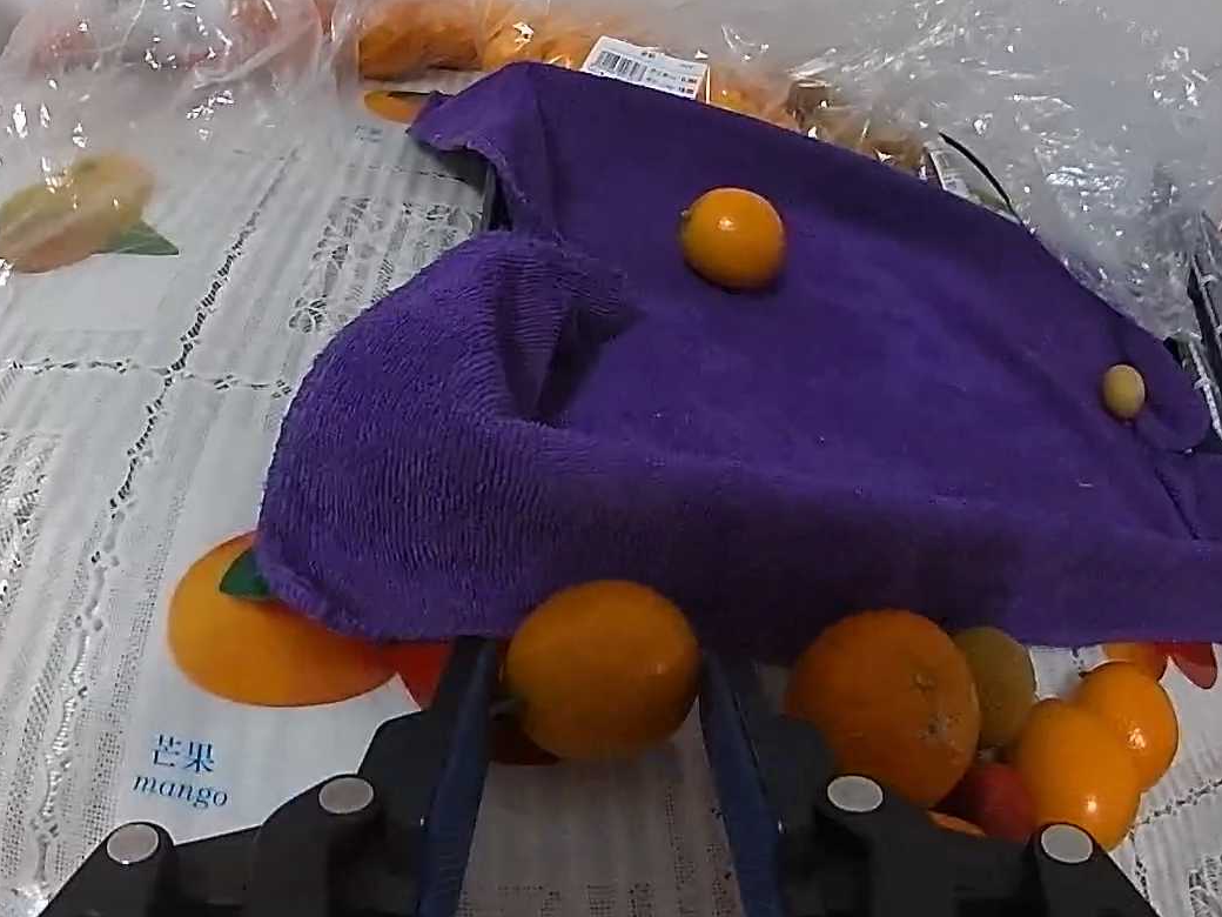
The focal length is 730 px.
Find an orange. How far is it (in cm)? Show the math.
Location: (604, 670)
Edges: (513, 696), (698, 647)
Span in the image = √((698 − 513)² + (696 − 647)²) = 191 px
Real span ≈ 3.1 cm
Distance from the camera = focal length × real span ÷ span in the image = 730 × 3.1 ÷ 191 = 11.8 cm
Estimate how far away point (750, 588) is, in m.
0.137
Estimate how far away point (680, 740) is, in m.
0.132
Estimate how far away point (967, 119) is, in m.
0.317
